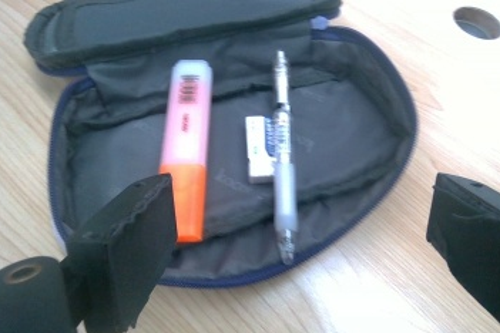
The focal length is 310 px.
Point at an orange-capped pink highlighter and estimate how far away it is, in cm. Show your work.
Pixel: (185, 143)
Edges: (162, 150), (206, 152)
Span in pixels = sqrt((206 - 162)^2 + (152 - 150)^2) = 44 px
Actual span: about 2.4 cm
Depth = focal length * actual span / span in pixels = 310 * 2.4 / 44 = 16.9 cm
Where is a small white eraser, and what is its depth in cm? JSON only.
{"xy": [258, 145], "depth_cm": 18.7}
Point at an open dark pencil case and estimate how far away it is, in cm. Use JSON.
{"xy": [344, 114], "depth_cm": 21.6}
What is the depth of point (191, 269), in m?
0.152
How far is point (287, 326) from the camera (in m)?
0.159
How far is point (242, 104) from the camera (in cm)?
21.4
